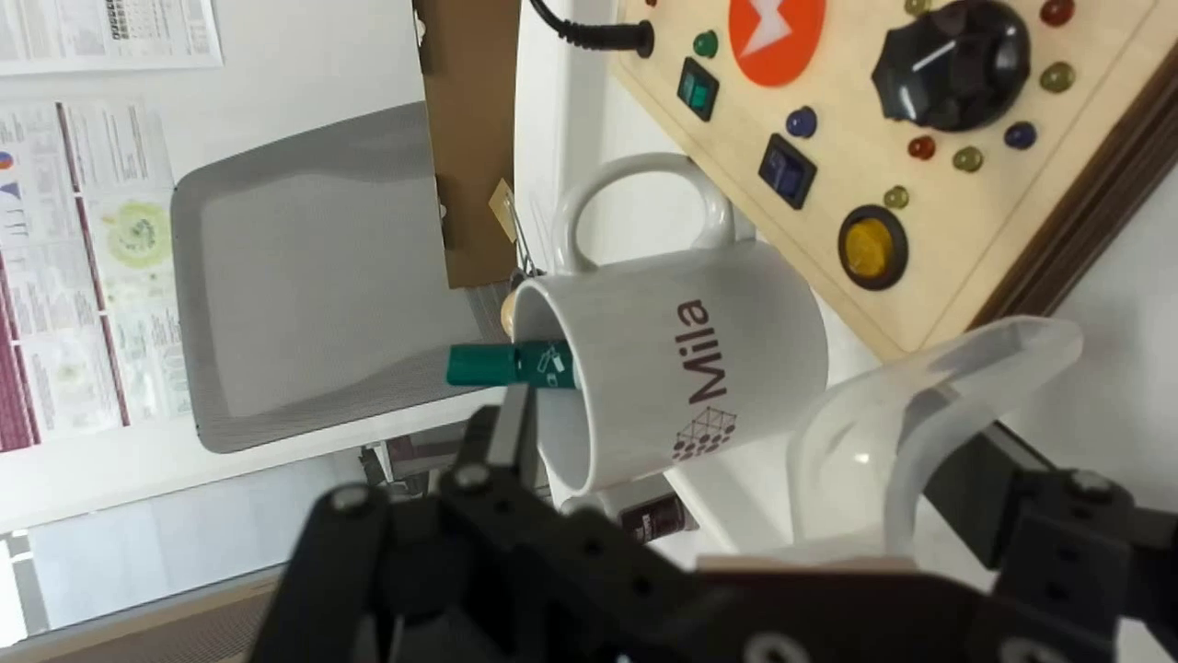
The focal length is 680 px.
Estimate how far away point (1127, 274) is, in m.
0.154
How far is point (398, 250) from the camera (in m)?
1.030
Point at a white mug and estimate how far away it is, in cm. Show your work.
Location: (688, 325)
Endpoints: (610, 163), (703, 455)
Apparent size = √((703 - 610)² + (455 - 163)²) = 306 px
Physical size ≈ 11.5 cm
Distance from the camera = focal length · physical size / apparent size = 680 · 11.5 / 306 = 25.6 cm
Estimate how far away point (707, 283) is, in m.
0.250
